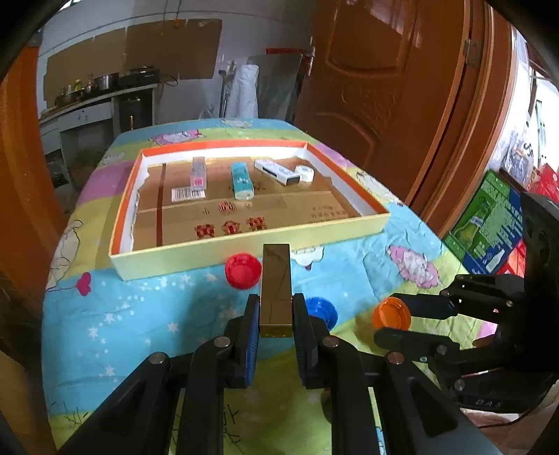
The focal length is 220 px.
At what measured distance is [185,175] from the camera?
273 mm

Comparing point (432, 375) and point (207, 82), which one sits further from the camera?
point (207, 82)

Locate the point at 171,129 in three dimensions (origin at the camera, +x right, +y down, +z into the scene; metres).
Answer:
(-0.273, -0.298, 0.449)

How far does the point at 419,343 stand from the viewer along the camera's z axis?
3.99 inches

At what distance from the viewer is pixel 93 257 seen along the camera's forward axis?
0.505ft

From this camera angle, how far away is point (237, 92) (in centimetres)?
116.4

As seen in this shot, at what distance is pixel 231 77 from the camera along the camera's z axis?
3.780 ft

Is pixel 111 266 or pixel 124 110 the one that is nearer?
pixel 111 266

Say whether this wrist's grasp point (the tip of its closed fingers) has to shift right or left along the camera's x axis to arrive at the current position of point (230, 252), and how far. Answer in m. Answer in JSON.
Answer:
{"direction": "left", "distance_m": 0.039}

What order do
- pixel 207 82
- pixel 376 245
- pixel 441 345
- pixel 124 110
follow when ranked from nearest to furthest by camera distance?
1. pixel 441 345
2. pixel 376 245
3. pixel 124 110
4. pixel 207 82

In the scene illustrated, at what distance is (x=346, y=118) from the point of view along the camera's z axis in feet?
2.437

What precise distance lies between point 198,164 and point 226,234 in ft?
0.403

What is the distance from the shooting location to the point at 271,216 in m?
0.240

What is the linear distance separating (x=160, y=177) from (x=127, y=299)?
0.630 feet

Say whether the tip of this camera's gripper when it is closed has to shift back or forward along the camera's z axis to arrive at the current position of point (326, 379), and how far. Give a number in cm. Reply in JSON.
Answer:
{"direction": "back", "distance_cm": 6.2}

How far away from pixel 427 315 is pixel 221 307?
0.530ft

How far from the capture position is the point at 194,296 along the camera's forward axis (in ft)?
0.516

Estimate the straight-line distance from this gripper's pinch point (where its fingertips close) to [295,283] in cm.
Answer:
5.6

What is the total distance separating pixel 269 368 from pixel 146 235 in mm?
167

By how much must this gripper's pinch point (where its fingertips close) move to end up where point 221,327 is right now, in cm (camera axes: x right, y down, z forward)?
(-4.1, 2.5, 1.5)

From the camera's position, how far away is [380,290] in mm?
192

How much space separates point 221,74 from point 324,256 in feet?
7.089

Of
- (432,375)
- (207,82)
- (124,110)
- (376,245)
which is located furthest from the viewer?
(207,82)

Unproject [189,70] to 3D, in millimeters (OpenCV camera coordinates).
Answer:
(-792, -1581, 1340)

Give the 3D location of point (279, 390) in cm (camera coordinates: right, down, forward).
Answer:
(0.1, 9.6, 11.9)

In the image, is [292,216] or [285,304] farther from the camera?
[292,216]

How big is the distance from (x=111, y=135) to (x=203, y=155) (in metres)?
1.645
